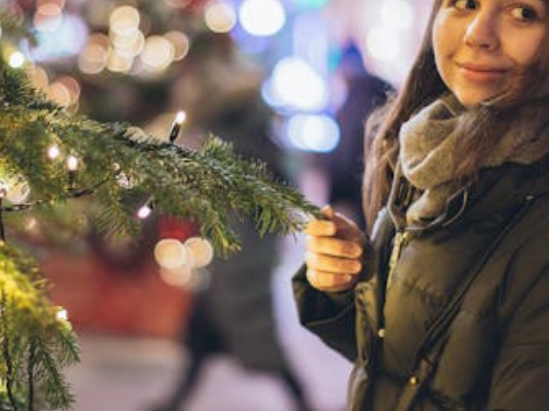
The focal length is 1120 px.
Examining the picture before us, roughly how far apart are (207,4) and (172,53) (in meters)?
0.70

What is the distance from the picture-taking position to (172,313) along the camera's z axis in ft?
29.3

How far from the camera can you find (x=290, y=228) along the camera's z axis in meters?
1.50

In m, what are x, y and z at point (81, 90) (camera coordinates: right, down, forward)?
(-1.71, -1.01, 9.81)

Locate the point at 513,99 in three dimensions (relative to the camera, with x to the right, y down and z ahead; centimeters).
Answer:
(39, -17, 183)

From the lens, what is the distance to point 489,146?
5.93ft

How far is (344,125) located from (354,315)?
5976mm

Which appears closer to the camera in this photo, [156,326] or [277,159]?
[277,159]

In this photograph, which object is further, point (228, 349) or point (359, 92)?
point (359, 92)

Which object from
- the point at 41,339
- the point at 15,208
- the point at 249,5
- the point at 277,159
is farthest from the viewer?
the point at 249,5

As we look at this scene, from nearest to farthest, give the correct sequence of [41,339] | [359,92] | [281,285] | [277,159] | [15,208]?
[41,339] → [15,208] → [277,159] → [359,92] → [281,285]

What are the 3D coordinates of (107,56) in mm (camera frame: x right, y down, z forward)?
(-1546, -1379, 10258)

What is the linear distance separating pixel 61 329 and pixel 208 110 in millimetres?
5029

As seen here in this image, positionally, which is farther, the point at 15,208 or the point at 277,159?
the point at 277,159

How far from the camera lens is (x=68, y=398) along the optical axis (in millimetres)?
1582

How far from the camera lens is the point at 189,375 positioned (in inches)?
262

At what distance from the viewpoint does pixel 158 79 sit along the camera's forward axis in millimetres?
9852

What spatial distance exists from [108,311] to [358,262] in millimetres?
7224

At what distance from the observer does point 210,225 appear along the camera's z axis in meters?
1.41

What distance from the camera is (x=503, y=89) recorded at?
1854mm

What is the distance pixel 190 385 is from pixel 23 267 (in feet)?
18.1

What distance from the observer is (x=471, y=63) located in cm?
185

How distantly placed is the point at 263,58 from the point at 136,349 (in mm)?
7885
